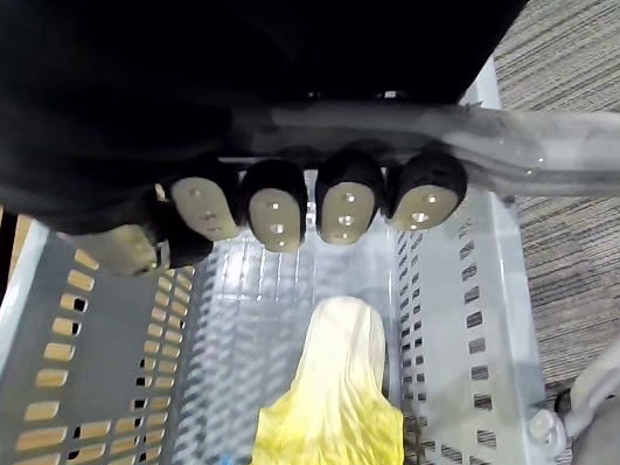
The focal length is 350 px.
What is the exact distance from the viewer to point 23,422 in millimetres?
139

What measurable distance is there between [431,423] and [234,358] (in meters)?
0.17

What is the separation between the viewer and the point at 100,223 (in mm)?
68

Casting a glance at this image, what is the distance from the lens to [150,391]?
0.831 ft

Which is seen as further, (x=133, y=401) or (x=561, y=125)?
(x=133, y=401)

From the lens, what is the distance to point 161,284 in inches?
10.81

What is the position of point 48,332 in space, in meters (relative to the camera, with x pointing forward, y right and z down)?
(0.159, -0.127, 0.049)

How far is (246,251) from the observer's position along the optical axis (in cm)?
36.1

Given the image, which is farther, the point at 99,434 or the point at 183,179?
the point at 99,434

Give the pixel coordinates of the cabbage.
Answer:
(329, 427)

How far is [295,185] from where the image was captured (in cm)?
7.9

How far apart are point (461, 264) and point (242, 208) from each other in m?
0.15

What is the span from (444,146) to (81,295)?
193 millimetres

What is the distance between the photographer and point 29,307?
0.15 m

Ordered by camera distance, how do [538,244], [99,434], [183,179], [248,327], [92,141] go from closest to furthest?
[92,141], [183,179], [99,434], [248,327], [538,244]

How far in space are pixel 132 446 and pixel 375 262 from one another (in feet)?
0.80

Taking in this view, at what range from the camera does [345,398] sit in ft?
0.80

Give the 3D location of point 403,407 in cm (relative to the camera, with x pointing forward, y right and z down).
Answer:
(25.6, 6.8, 12.8)
